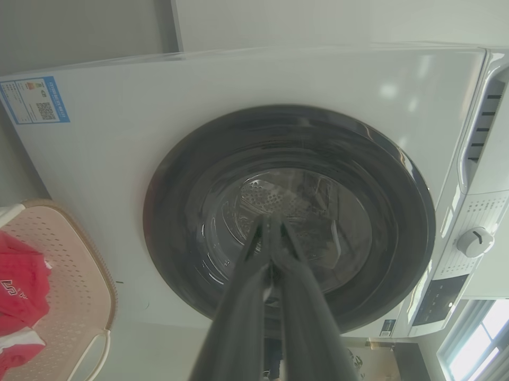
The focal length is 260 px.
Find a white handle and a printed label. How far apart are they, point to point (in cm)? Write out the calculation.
White handle: at (104, 334), depth ≈ 45.6 cm
Printed label: at (31, 94), depth ≈ 36.8 cm
Gap across the image ≈ 40.5 cm
Depth gap = 45.6 − 36.8 = 8.8 cm
Distance = √(gap across the image² + depth gap²) = √(40.5² + 8.8²) = 41.4 cm
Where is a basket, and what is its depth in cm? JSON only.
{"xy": [35, 221], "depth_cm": 38.5}
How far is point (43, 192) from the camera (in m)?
0.47
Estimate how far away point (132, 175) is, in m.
0.42
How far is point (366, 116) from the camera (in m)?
0.35
